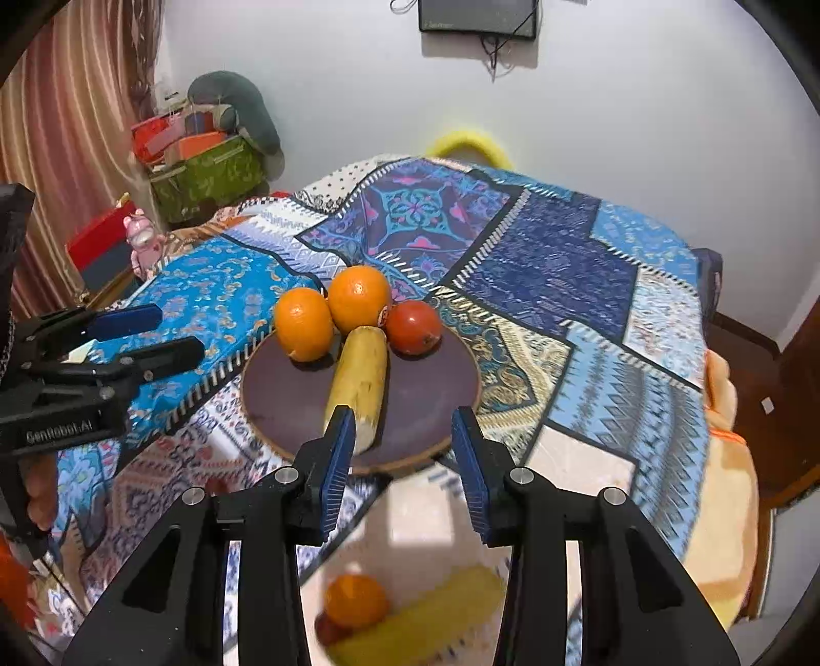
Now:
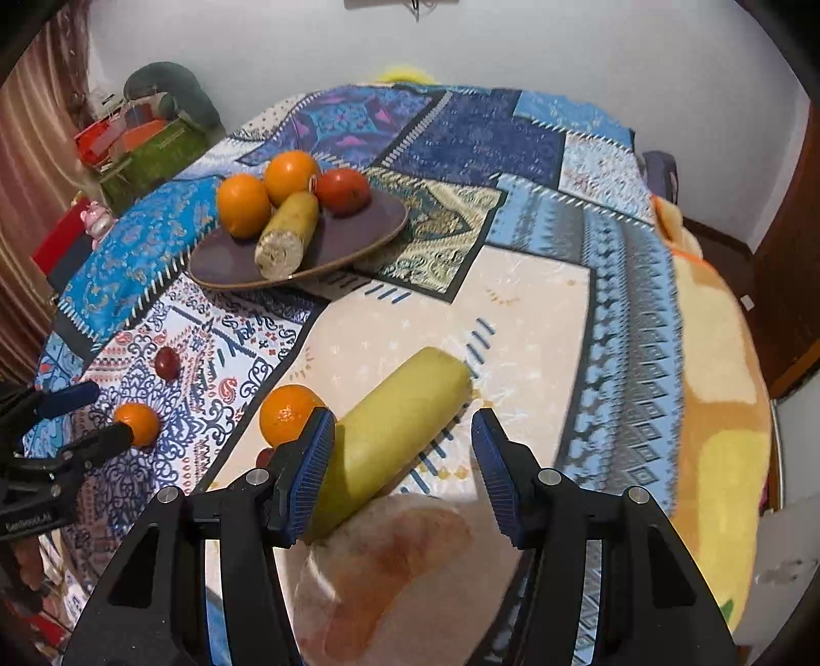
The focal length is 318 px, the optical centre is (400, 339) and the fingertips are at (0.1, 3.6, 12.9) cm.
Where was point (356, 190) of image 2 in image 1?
[429, 338]
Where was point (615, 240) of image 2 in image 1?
[665, 424]
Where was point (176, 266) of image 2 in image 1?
[223, 371]
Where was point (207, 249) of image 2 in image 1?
[260, 367]
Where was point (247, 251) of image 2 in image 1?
[305, 378]
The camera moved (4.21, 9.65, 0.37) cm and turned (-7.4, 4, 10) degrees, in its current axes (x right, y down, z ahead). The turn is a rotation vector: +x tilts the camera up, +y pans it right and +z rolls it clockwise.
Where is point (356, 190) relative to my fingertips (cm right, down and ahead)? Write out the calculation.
Match in image 1: (429, 338)
Lens distortion: too large to triangulate
Depth by eye ≈ 26.5 cm
Right of the camera ≈ -4.0 cm
Down from the camera ≈ -13.6 cm
From the fingertips = (right, down, depth) − fingertips = (-4.0, -13.6, 26.5) − (0.1, 3.6, 12.9) = (-4.1, -17.2, 13.6) cm
If I closed now, would that point be between the fingertips? no
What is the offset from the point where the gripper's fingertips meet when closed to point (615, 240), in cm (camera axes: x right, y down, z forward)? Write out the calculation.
Match in image 1: (665, 424)
Lens distortion: too large to triangulate
Depth by eye ≈ 22.5 cm
Right of the camera ≈ 19.1 cm
Down from the camera ≈ -8.9 cm
From the fingertips = (right, down, depth) − fingertips = (19.1, -8.9, 22.5) − (0.1, 3.6, 12.9) = (19.0, -12.5, 9.6) cm
If I closed now, would that point be between the fingertips? no
